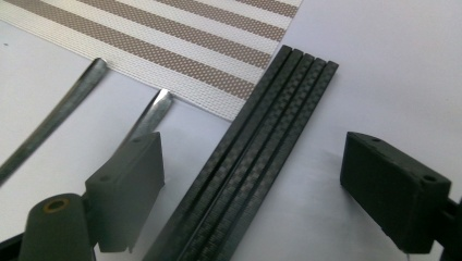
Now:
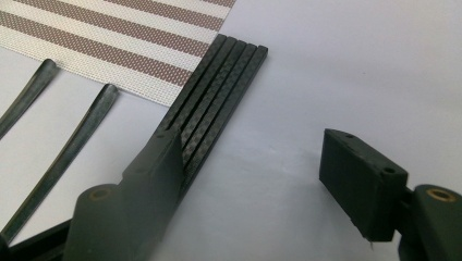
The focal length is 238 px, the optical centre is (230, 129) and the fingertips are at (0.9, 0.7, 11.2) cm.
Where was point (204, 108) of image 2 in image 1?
[271, 126]
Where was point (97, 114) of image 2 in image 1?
[149, 122]
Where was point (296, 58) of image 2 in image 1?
[368, 77]
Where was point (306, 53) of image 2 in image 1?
[379, 73]
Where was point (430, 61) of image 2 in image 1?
out of view
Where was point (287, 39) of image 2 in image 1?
[356, 56]
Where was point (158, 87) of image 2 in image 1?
[216, 97]
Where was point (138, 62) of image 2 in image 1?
[194, 68]
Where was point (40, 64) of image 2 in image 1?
[90, 63]
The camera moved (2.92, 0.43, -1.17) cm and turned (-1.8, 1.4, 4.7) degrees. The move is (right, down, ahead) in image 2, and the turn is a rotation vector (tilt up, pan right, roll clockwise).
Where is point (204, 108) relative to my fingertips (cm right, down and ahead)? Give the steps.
In image 1: (271, 126)
Lens distortion: small
Without the rotation = (271, 126) rotated by (1.8, -1.4, -4.7) degrees = (264, 115)
Shift in x = 264 - 204 = 60 px
Pixels from centre = 264 - 230 = 34 px
Depth = (focal length * move right - pixels from centre * move ahead) / shift = (238 * 2.92 - 34 * (-1.17)) / 60 = (694.96 - (-39.78)) / 60 = 734.74 / 60 = 12.2 cm
Right of the camera = (x - centre x) * depth / focal length = (204 - 230) * 12.2 / 238 = -1.3 cm
Down from the camera = (y - centre y) * depth / focal length = (108 - 129) * 12.2 / 238 = -1.1 cm
Offset = (right, down, depth) - fingertips = (-1.3, -1.1, 12.2) - (0.9, 0.7, 11.2) = (-2.2, -1.8, 1.0) cm
Between the fingers? maybe
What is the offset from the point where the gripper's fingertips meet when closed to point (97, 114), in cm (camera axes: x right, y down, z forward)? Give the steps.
In image 1: (149, 122)
Lens distortion: small
Without the rotation = (149, 122) rotated by (1.8, -1.4, -4.7) degrees = (142, 121)
Shift in x = 142 - 97 = 45 px
Pixels from centre = 142 - 230 = -88 px
Depth = (focal length * move right - pixels from centre * move ahead) / shift = (238 * 2.92 - (-88) * (-1.17)) / 45 = (694.96 - 102.96) / 45 = 592 / 45 = 13.2 cm
Right of the camera = (x - centre x) * depth / focal length = (97 - 230) * 13.2 / 238 = -7.4 cm
Down from the camera = (y - centre y) * depth / focal length = (114 - 129) * 13.2 / 238 = -0.8 cm
Offset = (right, down, depth) - fingertips = (-7.4, -0.8, 13.2) - (0.9, 0.7, 11.2) = (-8.3, -1.5, 2.0) cm
Between the fingers? no
